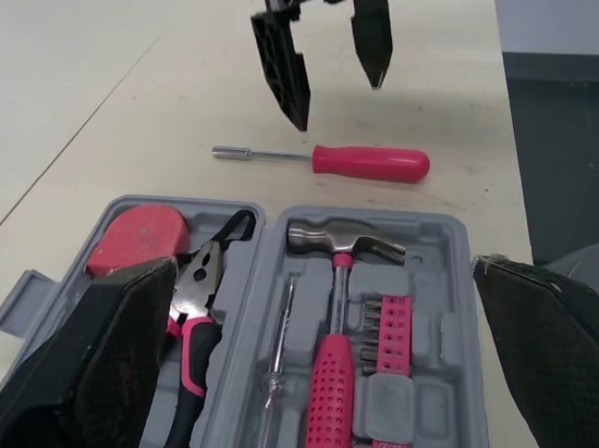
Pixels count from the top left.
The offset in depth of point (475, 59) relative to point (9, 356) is 7in.
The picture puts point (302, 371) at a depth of 9in.
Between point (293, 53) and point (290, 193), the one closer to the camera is point (293, 53).
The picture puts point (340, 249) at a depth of 10in.
